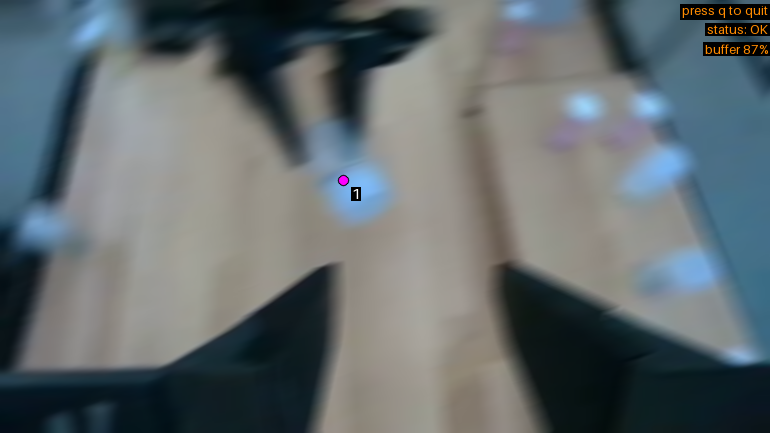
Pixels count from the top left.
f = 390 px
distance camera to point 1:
21.0 cm
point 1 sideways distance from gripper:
3.1 cm to the left
